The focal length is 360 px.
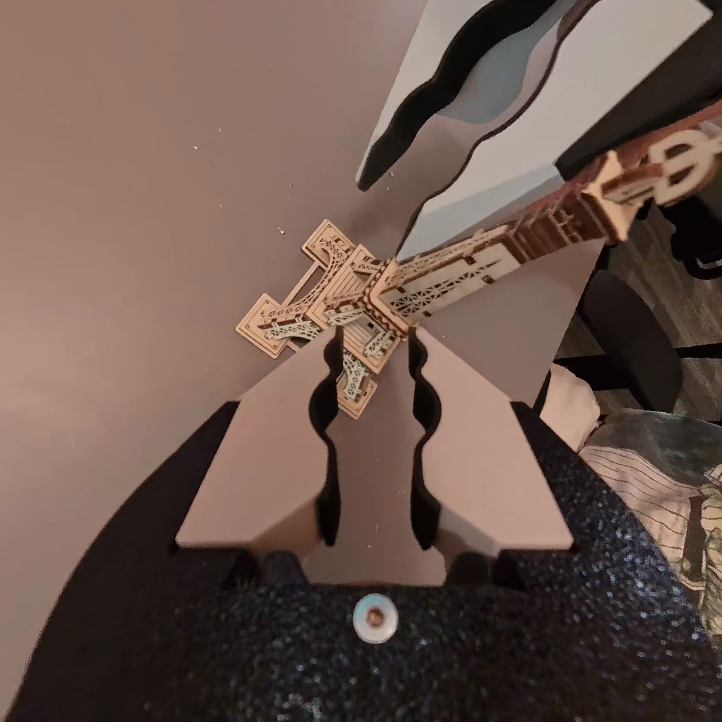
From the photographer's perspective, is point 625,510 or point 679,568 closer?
point 625,510

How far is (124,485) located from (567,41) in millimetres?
225

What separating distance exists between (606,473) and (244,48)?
17.08 inches

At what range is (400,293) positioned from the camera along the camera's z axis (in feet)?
0.455

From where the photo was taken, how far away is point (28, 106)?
160 millimetres

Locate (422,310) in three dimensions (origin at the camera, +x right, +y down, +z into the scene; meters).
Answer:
(0.024, -0.019, 0.140)

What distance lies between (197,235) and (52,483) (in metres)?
0.125

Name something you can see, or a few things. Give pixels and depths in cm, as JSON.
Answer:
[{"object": "laser-cut wooden tower model", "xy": [442, 280], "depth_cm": 12.1}, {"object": "table", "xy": [85, 216], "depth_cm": 16.6}, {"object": "black chair", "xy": [625, 339], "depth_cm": 42.2}]

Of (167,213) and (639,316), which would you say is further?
(639,316)

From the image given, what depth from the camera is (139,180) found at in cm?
17.6

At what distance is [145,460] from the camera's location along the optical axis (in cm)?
16.9

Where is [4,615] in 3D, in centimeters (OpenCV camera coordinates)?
(-13.6, 9.8, 14.4)

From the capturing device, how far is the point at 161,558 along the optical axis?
0.203ft

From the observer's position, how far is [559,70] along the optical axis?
10.1cm

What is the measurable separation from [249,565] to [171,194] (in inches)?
7.09

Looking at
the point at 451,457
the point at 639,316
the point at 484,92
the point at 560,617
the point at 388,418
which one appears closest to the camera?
the point at 560,617

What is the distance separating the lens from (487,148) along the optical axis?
116mm

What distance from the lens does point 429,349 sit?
117mm
